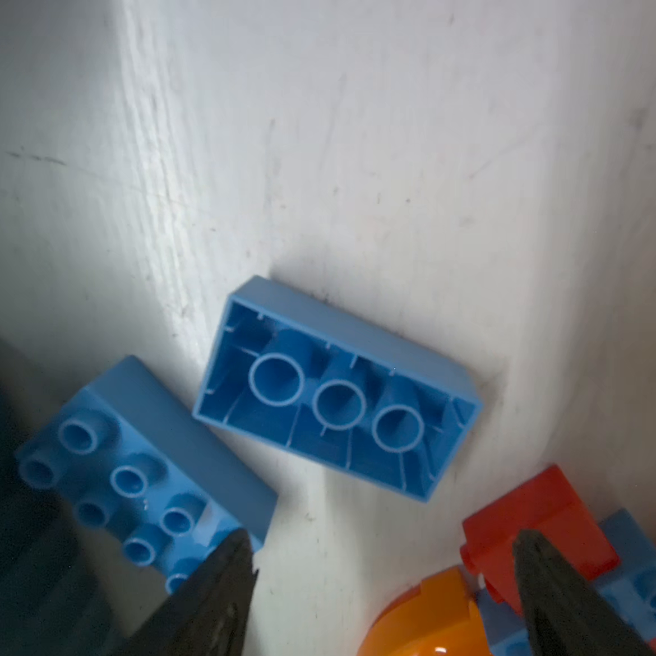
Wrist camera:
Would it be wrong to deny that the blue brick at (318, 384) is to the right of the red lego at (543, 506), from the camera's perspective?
No
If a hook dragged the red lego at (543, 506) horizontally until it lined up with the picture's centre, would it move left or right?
Left
